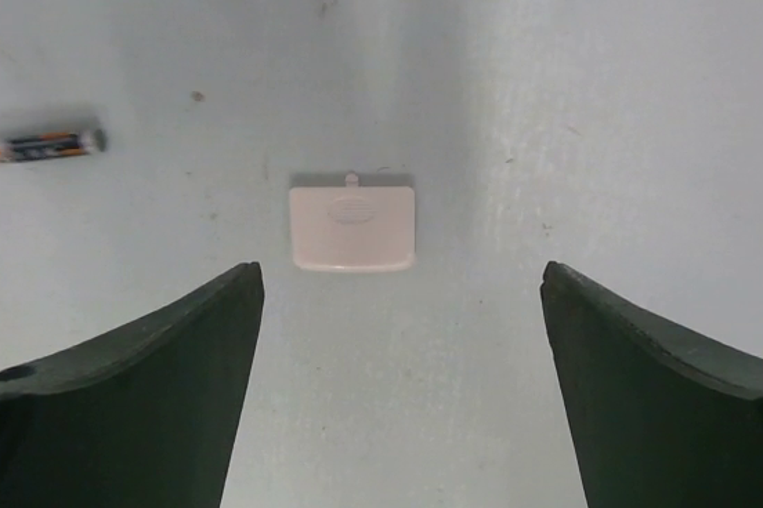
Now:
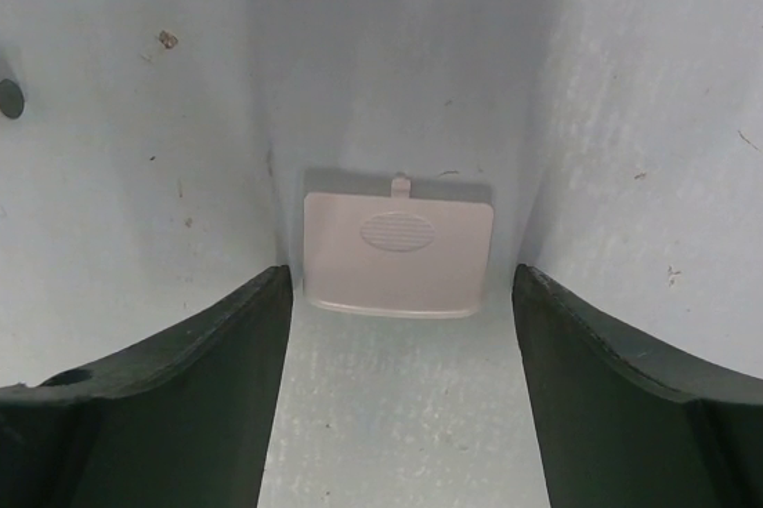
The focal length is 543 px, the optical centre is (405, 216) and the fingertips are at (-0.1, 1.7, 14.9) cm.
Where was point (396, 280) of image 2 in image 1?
[355, 245]
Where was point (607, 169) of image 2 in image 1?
[487, 157]
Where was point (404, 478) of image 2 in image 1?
[380, 410]
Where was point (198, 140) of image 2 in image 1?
[218, 159]
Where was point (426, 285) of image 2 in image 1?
[376, 247]
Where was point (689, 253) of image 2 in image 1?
[554, 213]
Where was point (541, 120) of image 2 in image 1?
[438, 128]
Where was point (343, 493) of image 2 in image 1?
[335, 427]
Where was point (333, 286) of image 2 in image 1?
[311, 252]
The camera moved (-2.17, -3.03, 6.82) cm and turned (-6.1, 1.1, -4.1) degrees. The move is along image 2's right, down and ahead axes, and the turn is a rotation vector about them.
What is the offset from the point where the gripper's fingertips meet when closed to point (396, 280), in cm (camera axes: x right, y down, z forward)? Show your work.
In image 1: (355, 245)
Lens distortion: small
Without the rotation = (355, 245) rotated by (6.1, -1.1, 4.1) degrees = (345, 183)
Parallax in y = 183 - 280 = -97 px
Pixels from centre = 183 - 216 = -33 px
Depth = (focal length * move down - pixels from centre * move ahead) / parallax = (543 * (-3.03) - (-33) * 6.82) / (-97) = (-1645.29 - (-225.06)) / (-97) = -1420.23 / (-97) = 14.6 cm
Right of the camera = (x - centre x) * depth / focal length = (396 - 405) * 14.6 / 543 = -0.2 cm
Down from the camera = (y - centre y) * depth / focal length = (280 - 216) * 14.6 / 543 = 1.7 cm
Offset = (right, down, depth) - fingertips = (-0.2, 1.7, 14.6) - (-0.1, 1.7, 14.9) = (-0.1, 0.0, -0.3) cm
If I closed now, would that point be between the fingertips? yes
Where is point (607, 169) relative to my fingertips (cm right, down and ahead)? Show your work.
In image 1: (487, 157)
Lens distortion: small
Without the rotation = (487, 157) rotated by (6.1, -1.1, 4.1) degrees = (484, 104)
Parallax in x = 484 - 607 = -123 px
Pixels from centre = 484 - 405 = 79 px
Depth = (focal length * move right - pixels from centre * move ahead) / parallax = (543 * (-2.17) - 79 * 6.82) / (-123) = (-1178.31 - 538.78) / (-123) = -1717.09 / (-123) = 14.0 cm
Right of the camera = (x - centre x) * depth / focal length = (607 - 405) * 14.0 / 543 = 5.2 cm
Down from the camera = (y - centre y) * depth / focal length = (169 - 216) * 14.0 / 543 = -1.2 cm
Offset = (right, down, depth) - fingertips = (5.2, -1.2, 14.0) - (-0.1, 1.7, 14.9) = (5.3, -2.9, -0.9) cm
If I closed now, would that point be between the fingertips? no
